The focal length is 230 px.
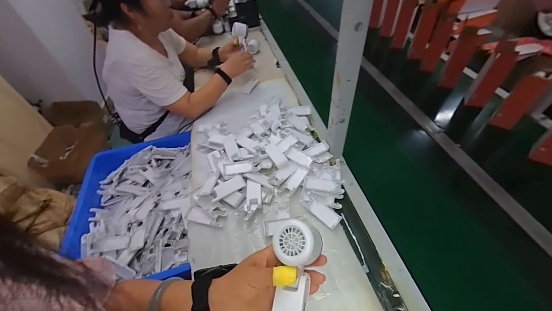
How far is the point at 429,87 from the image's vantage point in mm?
978

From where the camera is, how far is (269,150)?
69.5 centimetres

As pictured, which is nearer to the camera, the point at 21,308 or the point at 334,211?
the point at 21,308

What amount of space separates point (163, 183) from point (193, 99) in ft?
1.077

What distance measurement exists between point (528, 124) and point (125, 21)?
1.344 metres

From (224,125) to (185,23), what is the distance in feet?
2.570

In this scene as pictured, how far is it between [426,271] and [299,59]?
1.337 meters

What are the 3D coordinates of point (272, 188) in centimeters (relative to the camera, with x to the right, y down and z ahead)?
(-1.1, 8.8, 62.9)

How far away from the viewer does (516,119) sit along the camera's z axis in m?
0.741

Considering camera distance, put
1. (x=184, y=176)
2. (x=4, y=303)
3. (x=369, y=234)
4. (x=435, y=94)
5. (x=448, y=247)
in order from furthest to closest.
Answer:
1. (x=435, y=94)
2. (x=184, y=176)
3. (x=448, y=247)
4. (x=369, y=234)
5. (x=4, y=303)

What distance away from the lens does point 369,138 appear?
0.733 meters

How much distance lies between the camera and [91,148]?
64.98 inches

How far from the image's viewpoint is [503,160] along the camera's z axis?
0.783 m

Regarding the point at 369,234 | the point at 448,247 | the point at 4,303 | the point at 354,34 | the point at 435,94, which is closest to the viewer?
the point at 4,303

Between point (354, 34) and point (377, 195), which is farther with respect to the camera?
point (377, 195)

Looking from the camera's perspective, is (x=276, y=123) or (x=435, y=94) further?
(x=435, y=94)

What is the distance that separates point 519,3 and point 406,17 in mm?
543

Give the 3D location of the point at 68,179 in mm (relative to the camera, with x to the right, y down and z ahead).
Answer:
(-1377, 157, 1550)

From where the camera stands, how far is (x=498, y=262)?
0.641 meters

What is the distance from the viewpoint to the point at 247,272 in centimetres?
29.7

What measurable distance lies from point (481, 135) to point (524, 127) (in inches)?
4.22

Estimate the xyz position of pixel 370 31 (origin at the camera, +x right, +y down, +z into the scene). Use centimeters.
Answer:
(52.1, -68.1, 128.3)

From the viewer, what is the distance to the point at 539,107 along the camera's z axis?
2.533 feet
